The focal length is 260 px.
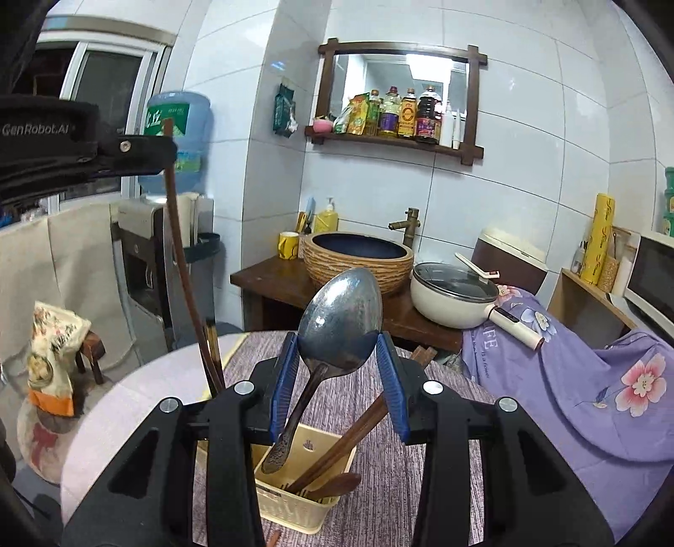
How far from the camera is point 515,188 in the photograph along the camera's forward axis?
84.6 centimetres

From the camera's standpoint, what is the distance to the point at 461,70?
2.545 ft

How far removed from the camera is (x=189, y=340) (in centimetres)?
86.9

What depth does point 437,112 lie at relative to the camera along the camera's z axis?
2.621 ft

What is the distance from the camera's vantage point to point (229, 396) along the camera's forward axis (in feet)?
0.234

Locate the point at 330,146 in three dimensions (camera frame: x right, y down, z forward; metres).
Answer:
(-0.029, -0.569, 1.089)

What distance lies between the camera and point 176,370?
396 mm

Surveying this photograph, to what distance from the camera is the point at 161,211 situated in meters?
0.683

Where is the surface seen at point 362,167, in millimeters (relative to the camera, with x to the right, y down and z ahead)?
(114, -453, 1065)

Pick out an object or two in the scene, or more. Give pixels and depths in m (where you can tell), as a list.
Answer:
- wooden spoon (337,484): 0.125 m
- tabletop (379,497)
- metal spoon (337,324): 0.118 m
- long chopstick (181,253)

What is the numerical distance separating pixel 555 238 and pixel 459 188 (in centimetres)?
50.2

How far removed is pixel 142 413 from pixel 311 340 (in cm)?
39.9

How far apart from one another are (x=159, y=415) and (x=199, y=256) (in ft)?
2.789

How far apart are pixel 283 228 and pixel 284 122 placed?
470 millimetres

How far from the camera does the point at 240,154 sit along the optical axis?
0.808 metres

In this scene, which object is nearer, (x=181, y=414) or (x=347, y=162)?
(x=181, y=414)

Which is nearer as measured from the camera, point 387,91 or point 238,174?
point 238,174

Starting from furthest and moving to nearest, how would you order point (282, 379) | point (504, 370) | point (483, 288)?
point (483, 288) → point (504, 370) → point (282, 379)
